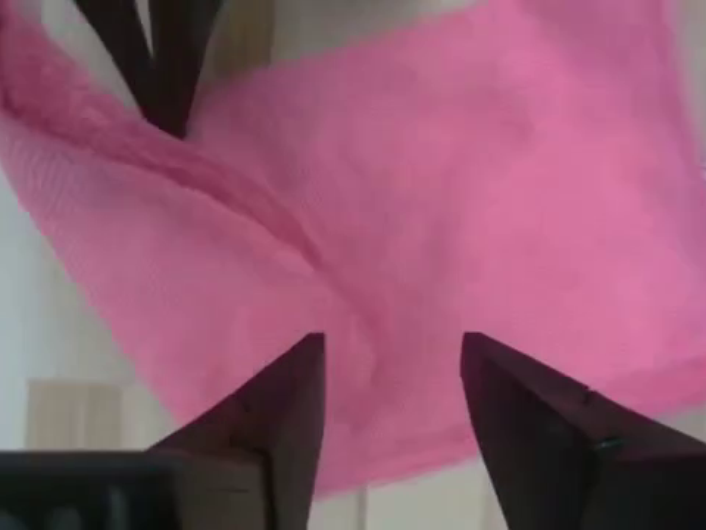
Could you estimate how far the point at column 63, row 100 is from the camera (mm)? 164 mm
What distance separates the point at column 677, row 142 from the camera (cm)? 17.2 cm
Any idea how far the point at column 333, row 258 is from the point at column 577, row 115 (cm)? 10.3 cm
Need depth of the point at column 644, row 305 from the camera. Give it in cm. 17.3 cm
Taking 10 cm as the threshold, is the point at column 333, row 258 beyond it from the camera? yes
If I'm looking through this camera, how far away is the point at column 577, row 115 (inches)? 6.8 in
